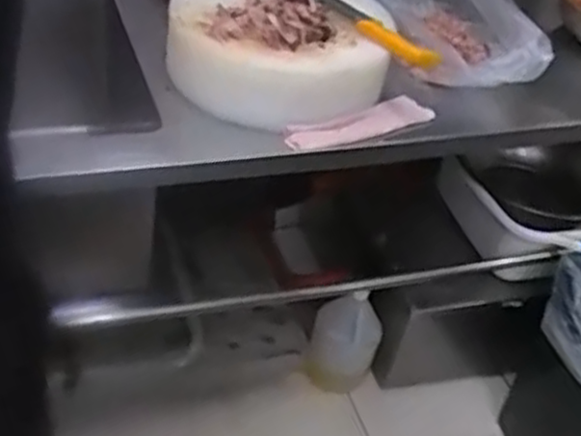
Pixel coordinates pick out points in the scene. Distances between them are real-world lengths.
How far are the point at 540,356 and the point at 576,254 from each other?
33.3 centimetres

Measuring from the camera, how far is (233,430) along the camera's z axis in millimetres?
1547

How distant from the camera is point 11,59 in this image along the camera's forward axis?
406mm

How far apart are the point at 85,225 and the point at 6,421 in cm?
39.4

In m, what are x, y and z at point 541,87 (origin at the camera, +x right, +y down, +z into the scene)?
(0.452, -0.241, 1.414)

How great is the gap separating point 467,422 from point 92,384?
0.789 m

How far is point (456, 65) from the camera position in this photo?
49.04 inches

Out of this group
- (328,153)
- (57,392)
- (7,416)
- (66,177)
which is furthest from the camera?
(57,392)

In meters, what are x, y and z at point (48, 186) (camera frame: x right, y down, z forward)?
(-0.314, -0.040, 0.932)

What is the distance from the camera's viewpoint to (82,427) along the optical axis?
1454 mm

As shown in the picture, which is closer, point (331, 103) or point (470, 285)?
point (331, 103)

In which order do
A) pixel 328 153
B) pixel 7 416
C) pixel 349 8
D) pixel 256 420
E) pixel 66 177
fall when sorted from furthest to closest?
pixel 256 420 → pixel 349 8 → pixel 328 153 → pixel 66 177 → pixel 7 416

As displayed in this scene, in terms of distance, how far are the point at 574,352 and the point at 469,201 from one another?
1.091 ft

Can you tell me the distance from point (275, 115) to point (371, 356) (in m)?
0.696

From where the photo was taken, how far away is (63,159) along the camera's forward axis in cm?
93.8

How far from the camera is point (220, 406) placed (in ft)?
5.034

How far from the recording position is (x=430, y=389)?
5.562 ft

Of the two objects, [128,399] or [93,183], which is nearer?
[93,183]

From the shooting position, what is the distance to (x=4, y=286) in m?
0.606

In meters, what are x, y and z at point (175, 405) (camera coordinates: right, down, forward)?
(-0.235, 0.378, 1.512)

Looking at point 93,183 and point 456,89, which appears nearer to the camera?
point 93,183

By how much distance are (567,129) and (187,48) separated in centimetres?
60.8

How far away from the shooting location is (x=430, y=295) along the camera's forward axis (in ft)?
4.916
